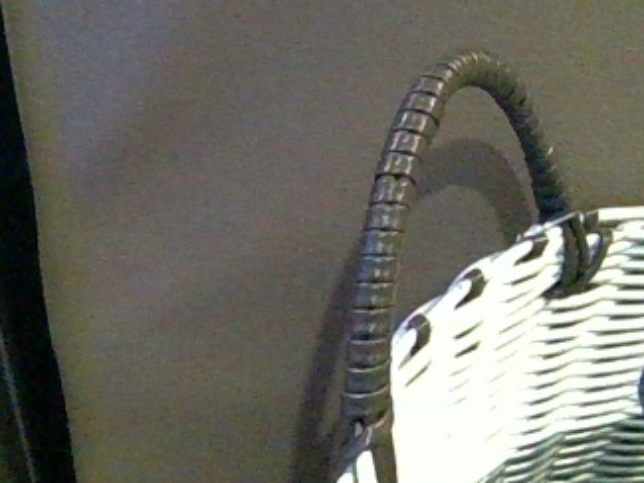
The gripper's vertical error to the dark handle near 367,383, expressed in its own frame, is 7 cm down.
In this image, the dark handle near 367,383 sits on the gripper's right.
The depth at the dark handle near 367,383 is 20 cm.
